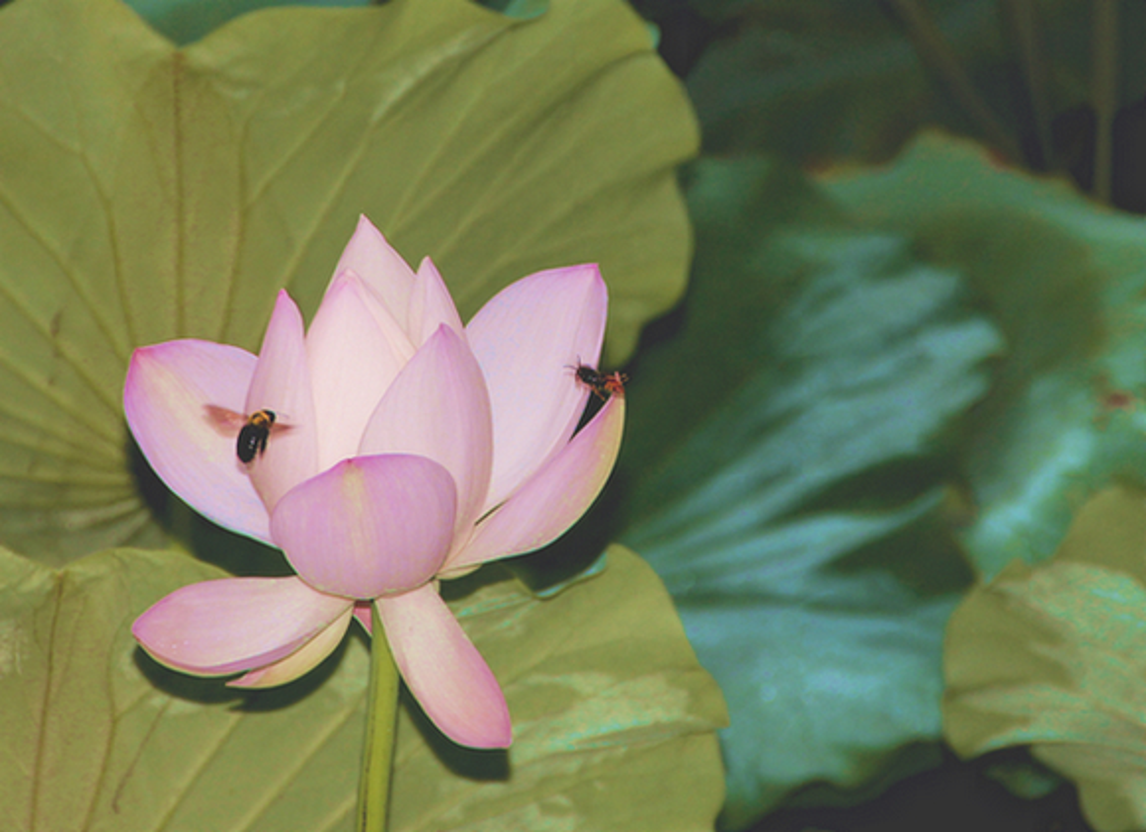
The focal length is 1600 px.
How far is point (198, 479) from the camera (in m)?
0.552
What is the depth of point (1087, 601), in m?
0.788
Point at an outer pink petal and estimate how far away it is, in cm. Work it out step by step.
Location: (538, 366)
Opposite edges: (498, 502), (560, 269)
Apparent size = sqrt((560 - 498)^2 + (502 - 269)^2) = 241 px
Physical size: about 8.6 cm
Depth = focal length * physical size / apparent size = 1600 * 8.6 / 241 = 57.1 cm
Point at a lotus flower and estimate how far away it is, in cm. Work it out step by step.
Location: (378, 467)
Opposite edges: (145, 649), (603, 293)
Apparent size = sqrt((603 - 145)^2 + (649 - 293)^2) = 580 px
Physical size: about 19.3 cm
Depth = focal length * physical size / apparent size = 1600 * 19.3 / 580 = 53.2 cm
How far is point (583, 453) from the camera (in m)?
0.533
